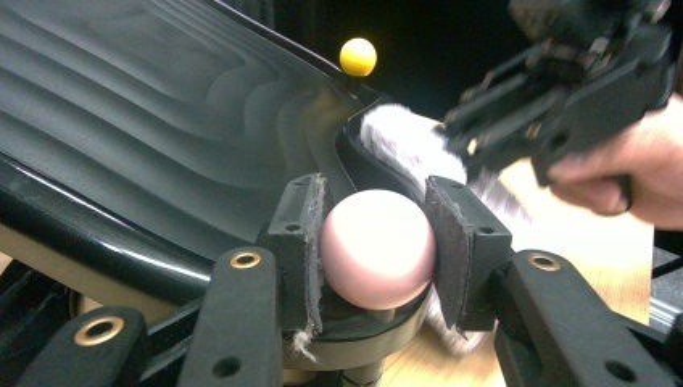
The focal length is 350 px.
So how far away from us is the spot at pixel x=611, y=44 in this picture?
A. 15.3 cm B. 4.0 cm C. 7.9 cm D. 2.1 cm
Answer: A
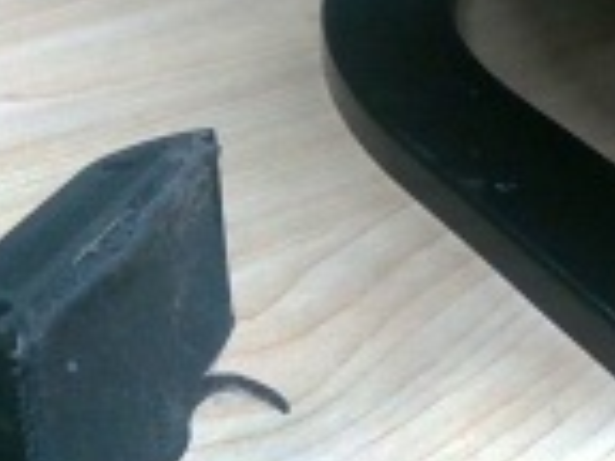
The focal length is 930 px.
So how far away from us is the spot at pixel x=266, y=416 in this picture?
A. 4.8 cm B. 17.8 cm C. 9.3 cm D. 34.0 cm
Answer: B
